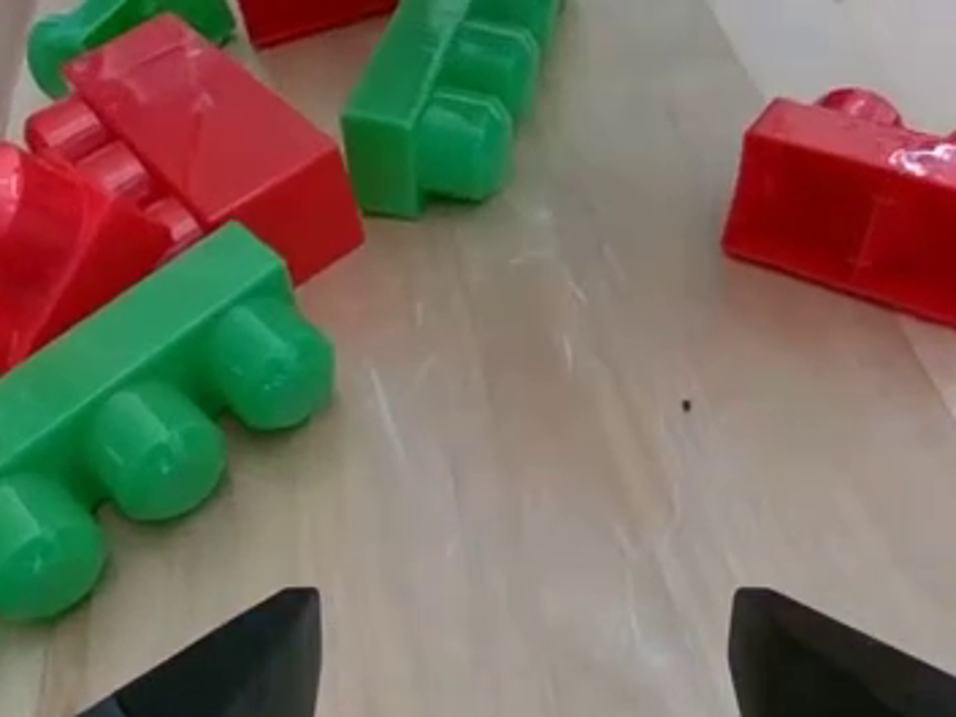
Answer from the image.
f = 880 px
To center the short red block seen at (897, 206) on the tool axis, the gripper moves nine centimetres right and four centimetres up.
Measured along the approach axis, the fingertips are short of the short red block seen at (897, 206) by ten centimetres.
